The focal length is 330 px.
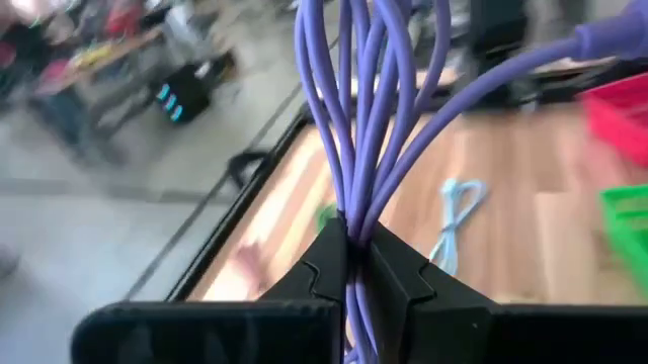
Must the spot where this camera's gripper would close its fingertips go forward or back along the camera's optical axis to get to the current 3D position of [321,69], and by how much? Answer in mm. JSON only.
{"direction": "back", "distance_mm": 19}

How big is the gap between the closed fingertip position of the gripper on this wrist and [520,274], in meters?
0.300

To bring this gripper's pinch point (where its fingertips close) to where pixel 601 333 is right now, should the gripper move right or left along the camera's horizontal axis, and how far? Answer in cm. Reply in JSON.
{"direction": "right", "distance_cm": 2.0}

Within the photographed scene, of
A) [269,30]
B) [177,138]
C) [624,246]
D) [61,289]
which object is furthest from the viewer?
[269,30]

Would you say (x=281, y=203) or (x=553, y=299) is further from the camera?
(x=281, y=203)

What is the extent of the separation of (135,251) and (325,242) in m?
2.542

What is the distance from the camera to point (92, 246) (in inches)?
95.98

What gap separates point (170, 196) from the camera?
8.765 feet

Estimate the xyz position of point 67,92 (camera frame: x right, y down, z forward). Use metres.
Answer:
(-2.745, -0.985, 3.432)

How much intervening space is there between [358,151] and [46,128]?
4.816m

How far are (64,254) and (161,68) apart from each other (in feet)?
8.398

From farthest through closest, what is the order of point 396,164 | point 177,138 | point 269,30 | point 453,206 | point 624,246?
point 269,30 > point 177,138 > point 453,206 > point 624,246 > point 396,164

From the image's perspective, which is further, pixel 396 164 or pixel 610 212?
pixel 610 212

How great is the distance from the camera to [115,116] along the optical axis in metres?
3.793

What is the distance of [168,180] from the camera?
2908mm

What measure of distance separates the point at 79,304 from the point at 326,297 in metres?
2.540

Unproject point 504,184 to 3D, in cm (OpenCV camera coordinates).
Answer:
(23.6, -0.1, 43.1)

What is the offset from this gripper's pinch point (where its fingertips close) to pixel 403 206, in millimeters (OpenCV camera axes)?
(97, 11, 347)

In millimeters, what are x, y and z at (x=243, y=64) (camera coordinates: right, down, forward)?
(-1235, -1805, 4863)

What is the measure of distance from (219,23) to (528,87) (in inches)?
203.63

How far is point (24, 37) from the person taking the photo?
334.2 centimetres

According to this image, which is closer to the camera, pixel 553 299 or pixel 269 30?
pixel 553 299

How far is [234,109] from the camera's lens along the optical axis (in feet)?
12.355

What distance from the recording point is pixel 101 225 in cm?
263.6

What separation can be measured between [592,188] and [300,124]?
20.68 inches

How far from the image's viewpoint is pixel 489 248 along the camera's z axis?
36.6 centimetres

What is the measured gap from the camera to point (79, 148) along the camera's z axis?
3.840 meters
